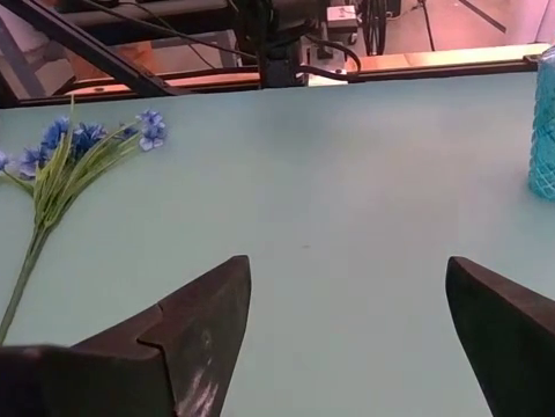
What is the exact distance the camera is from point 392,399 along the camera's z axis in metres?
0.204

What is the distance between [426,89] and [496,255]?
26.6 cm

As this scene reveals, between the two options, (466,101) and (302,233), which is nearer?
(302,233)

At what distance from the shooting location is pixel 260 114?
1.498 ft

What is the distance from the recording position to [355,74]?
48.3 cm

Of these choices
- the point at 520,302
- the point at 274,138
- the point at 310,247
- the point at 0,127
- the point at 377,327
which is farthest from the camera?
the point at 0,127

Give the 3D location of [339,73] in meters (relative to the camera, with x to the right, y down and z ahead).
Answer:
(0.081, -0.175, 0.481)

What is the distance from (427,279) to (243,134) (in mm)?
261

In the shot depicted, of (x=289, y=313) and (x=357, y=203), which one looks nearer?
(x=289, y=313)

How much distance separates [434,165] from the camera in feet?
1.141

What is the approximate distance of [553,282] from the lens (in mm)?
239

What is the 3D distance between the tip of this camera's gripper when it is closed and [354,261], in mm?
178

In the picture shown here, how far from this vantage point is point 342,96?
463mm

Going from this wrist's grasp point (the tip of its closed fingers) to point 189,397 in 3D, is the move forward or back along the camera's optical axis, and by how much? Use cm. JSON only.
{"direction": "back", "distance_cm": 3.8}

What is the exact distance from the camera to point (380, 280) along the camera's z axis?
0.866 feet

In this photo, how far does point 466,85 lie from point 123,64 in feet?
1.378

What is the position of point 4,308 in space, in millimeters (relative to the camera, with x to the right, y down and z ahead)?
(-203, 75, 300)

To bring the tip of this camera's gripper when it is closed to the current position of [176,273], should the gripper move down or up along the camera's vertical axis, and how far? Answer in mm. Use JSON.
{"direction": "down", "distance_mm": 32}

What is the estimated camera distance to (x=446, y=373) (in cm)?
20.9

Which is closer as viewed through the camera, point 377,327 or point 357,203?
point 377,327

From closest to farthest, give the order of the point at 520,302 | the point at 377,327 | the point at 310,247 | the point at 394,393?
1. the point at 520,302
2. the point at 394,393
3. the point at 377,327
4. the point at 310,247

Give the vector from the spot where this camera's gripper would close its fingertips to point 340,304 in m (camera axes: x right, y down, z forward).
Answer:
(0.022, 0.047, 0.148)

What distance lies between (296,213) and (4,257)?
9.91 inches

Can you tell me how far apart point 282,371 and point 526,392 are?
0.179 m

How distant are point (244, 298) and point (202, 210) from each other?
259 millimetres

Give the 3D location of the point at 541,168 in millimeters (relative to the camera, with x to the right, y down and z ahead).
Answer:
(219, -33, 288)

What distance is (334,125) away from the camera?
421 millimetres
